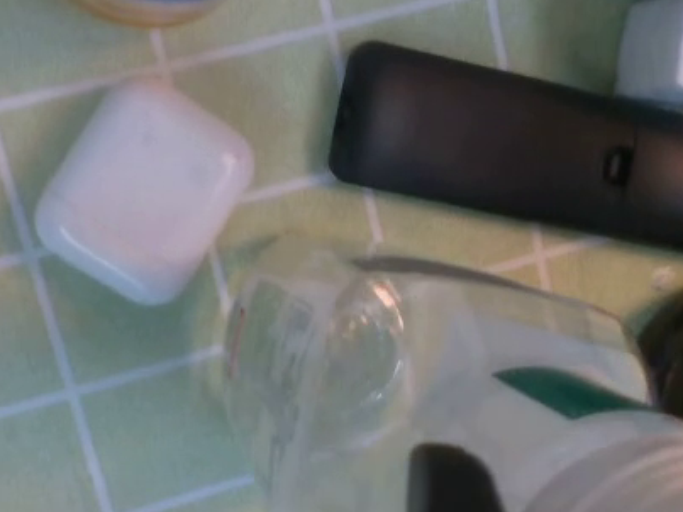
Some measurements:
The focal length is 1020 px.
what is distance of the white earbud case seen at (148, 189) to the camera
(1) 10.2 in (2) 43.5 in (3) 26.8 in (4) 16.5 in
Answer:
(1) 10.2 in
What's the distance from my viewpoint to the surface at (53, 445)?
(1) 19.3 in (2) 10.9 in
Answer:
(2) 10.9 in
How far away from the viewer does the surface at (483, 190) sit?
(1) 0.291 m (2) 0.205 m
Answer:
(1) 0.291 m
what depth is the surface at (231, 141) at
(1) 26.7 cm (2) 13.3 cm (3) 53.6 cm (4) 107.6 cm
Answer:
(1) 26.7 cm
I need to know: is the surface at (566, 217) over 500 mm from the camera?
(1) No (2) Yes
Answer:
(1) No
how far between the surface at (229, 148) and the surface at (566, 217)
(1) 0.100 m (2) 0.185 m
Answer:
(1) 0.100 m
